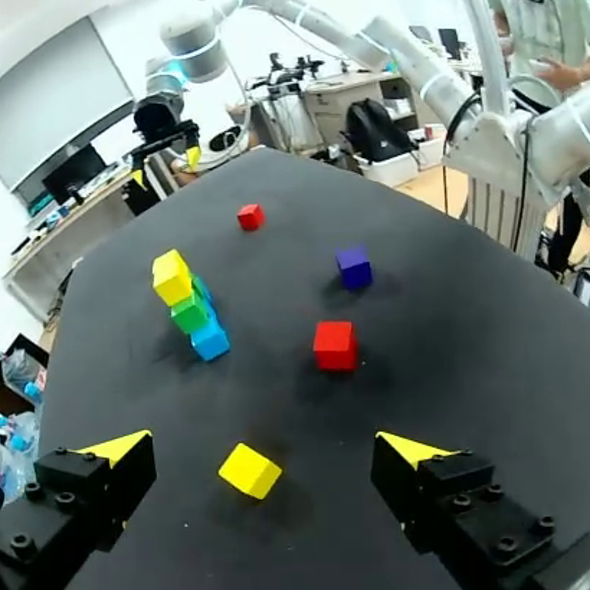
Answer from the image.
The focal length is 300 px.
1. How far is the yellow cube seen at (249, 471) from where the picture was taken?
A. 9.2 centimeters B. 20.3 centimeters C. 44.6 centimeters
B
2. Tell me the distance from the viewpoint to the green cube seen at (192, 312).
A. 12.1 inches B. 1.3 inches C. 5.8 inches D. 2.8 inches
A
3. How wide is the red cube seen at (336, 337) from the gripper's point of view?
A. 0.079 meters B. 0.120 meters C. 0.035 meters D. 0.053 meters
C
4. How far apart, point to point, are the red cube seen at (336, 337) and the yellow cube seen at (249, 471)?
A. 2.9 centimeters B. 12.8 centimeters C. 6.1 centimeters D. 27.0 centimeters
B
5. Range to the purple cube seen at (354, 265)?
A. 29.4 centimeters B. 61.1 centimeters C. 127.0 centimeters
A
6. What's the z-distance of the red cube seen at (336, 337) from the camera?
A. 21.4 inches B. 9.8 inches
B
